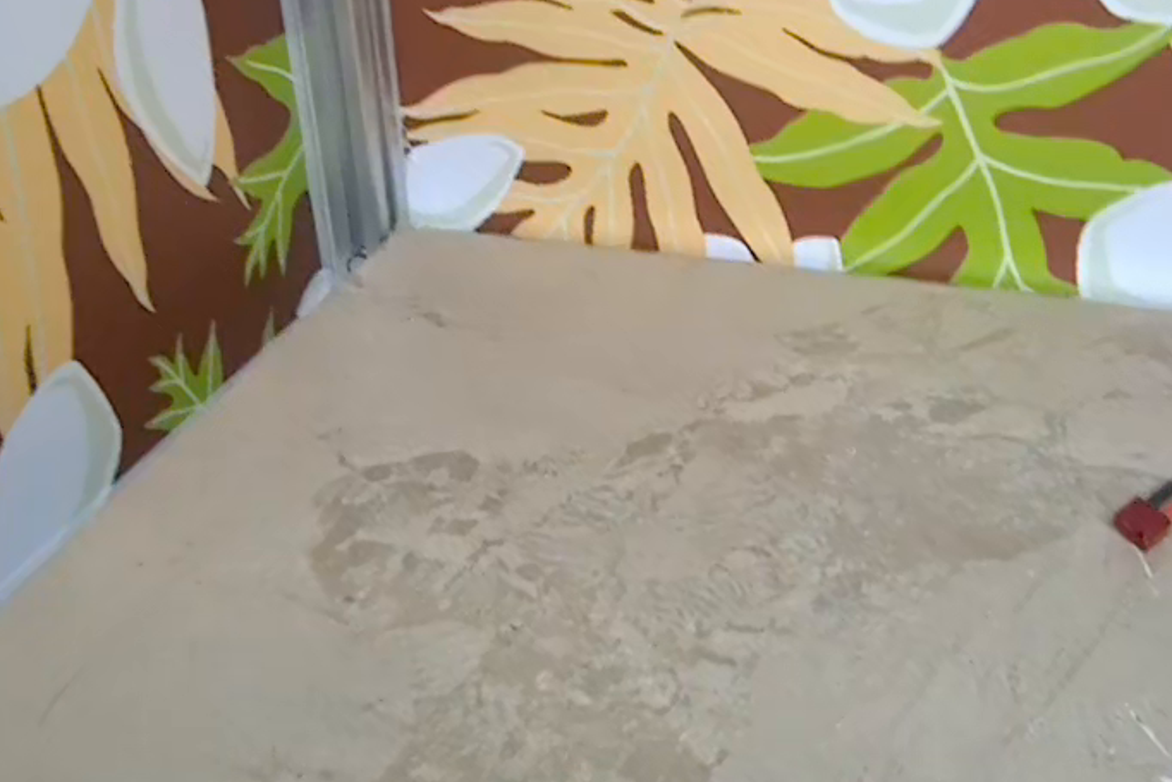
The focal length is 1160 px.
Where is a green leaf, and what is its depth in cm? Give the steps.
Pixel: (982, 181)
Edge pixels: (755, 154), (1133, 158)
Span in pixels = √((1133 − 755)² + (158 − 154)²) = 378 px
Real span ≈ 17.0 cm
Depth = focal length × real span ÷ span in pixels = 1160 × 17.0 ÷ 378 = 52.2 cm
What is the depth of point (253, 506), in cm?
38.9
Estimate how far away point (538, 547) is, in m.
0.366
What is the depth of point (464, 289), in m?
0.518
